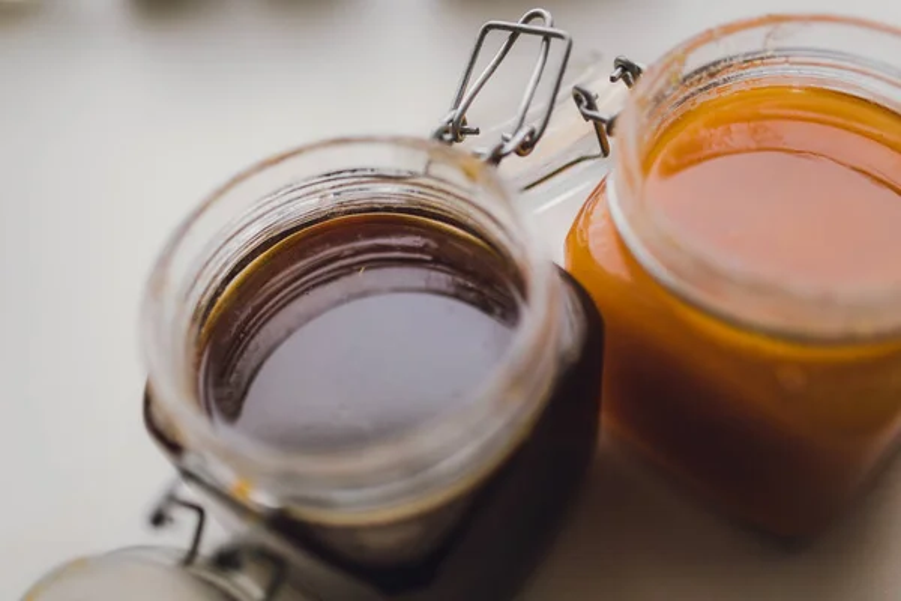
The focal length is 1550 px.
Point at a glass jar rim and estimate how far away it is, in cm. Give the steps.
Position in the image: (394, 446)
Edges: (150, 383), (556, 323)
Size in the image = sqrt((556 - 150)**2 + (383 - 323)**2) = 410 px
Actual size ~ 8.0 cm
Distance = focal length * actual size / size in the image = 1550 * 8.0 / 410 = 30.2 cm
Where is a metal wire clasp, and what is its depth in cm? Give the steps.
Position in the image: (470, 92)
Edges: (484, 158), (550, 14)
Size in the image = sqrt((550 - 484)**2 + (158 - 14)**2) = 158 px
Actual size ~ 3.8 cm
Distance = focal length * actual size / size in the image = 1550 * 3.8 / 158 = 37.3 cm
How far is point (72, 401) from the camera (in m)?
0.411
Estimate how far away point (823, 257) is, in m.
0.336
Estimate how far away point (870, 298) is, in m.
0.303
